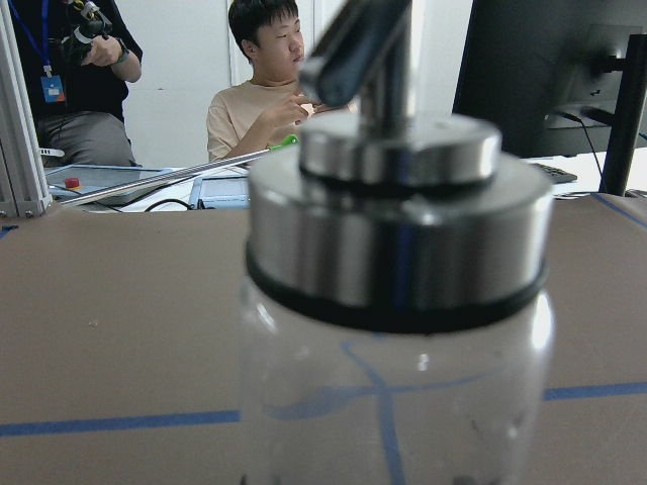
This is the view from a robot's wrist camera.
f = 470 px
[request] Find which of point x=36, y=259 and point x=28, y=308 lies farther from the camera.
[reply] point x=36, y=259
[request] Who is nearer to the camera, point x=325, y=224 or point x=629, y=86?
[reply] point x=325, y=224
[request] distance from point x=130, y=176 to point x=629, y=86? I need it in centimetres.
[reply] about 100.3 centimetres
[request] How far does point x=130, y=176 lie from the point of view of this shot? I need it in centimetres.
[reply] about 108.9 centimetres
